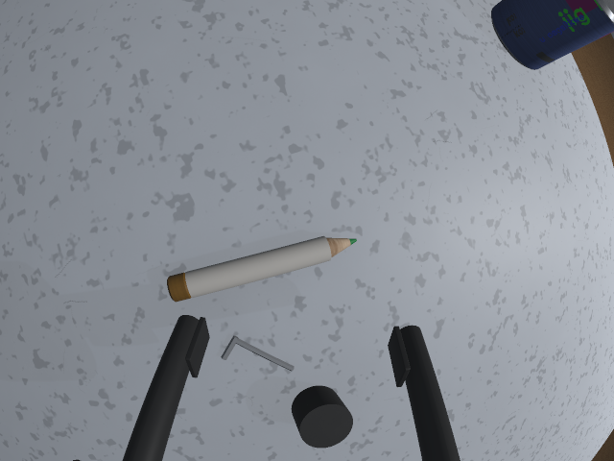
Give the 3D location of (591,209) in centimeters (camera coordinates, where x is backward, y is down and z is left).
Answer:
(-23.2, -2.2, -30.1)

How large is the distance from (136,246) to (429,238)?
0.164 meters

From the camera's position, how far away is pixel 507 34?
0.193m

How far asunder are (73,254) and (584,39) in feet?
1.253

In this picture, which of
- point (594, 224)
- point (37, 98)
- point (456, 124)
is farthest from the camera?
point (594, 224)

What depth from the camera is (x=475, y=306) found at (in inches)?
7.35

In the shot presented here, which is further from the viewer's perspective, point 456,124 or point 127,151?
point 456,124

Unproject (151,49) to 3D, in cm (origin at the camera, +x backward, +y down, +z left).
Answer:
(-14.3, -10.5, 9.0)

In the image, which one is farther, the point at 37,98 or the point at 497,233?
the point at 497,233

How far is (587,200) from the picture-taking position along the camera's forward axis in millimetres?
230

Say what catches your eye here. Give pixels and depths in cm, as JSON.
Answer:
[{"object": "cap", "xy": [321, 417], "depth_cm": 13.7}, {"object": "can", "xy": [550, 27], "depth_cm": 15.5}, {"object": "marker", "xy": [254, 267], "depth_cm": 14.2}, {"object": "hex key", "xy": [255, 351], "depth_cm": 15.0}]

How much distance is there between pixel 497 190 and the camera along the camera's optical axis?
19.4cm

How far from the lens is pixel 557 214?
214 mm

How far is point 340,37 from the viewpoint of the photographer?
0.557ft

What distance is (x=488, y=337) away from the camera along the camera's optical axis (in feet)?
0.623

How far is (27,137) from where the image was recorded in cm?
12.5

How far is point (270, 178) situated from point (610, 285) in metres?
0.408

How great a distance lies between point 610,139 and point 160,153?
2.828 metres
